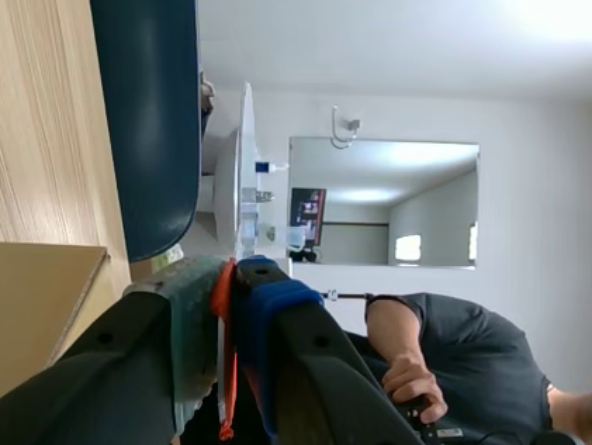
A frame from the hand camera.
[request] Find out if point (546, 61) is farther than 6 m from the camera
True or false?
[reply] false
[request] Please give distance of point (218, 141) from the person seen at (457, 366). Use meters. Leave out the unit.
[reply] 1.91
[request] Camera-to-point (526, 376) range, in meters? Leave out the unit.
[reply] 1.12
